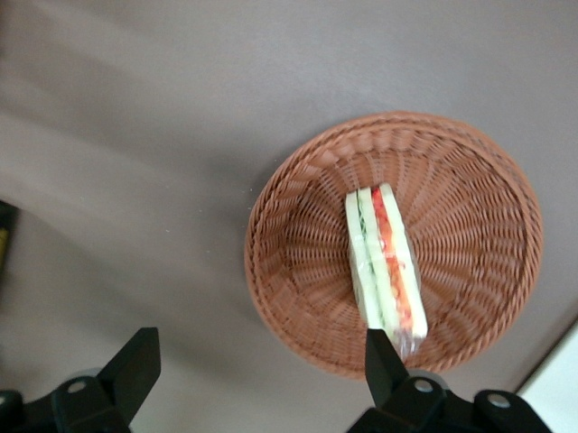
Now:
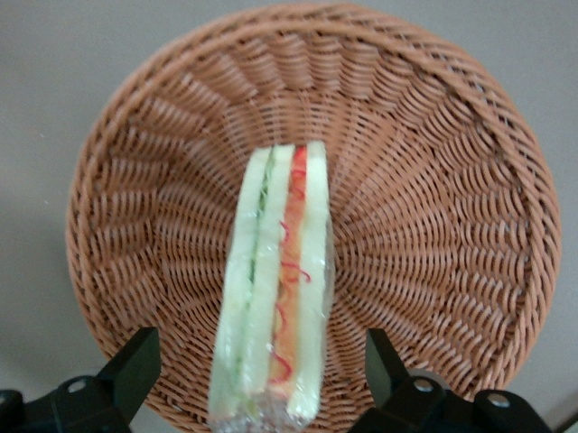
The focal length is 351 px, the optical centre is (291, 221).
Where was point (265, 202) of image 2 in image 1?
[365, 227]
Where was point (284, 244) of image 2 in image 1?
[385, 250]
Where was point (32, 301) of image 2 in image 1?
[206, 316]
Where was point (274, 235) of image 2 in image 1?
[377, 246]
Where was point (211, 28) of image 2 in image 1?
[321, 139]
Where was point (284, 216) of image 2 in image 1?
[380, 234]
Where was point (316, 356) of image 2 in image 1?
[419, 305]
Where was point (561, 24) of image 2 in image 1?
[517, 79]
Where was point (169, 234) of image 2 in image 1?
[296, 255]
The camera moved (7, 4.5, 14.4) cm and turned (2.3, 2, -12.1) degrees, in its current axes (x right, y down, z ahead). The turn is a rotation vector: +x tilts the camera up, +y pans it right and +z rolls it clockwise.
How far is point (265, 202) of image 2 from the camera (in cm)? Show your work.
In image 1: (365, 227)
Lens distortion: small
Corrected for the turn = (365, 227) rotated by (-2.3, -2, 12.1) degrees = (348, 255)
Disparity in x = 348 - 265 = 83 px
Pixels from centre = 348 - 291 = 57 px
Depth = (focal length · move right - pixels from centre · move ahead) / disparity = (351 · 7 - 57 · 14.4) / 83 = (2457 - 820.8) / 83 = 1636.2 / 83 = 19.7 cm
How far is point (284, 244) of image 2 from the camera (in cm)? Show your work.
In image 1: (385, 250)
Lens distortion: small
Corrected for the turn = (385, 250) rotated by (-2.3, -2, 12.1) degrees = (363, 282)
Disparity in x = 363 - 284 = 79 px
Pixels from centre = 363 - 291 = 72 px
Depth = (focal length · move right - pixels from centre · move ahead) / disparity = (351 · 7 - 72 · 14.4) / 79 = (2457 - 1036.8) / 79 = 1420.2 / 79 = 18.0 cm
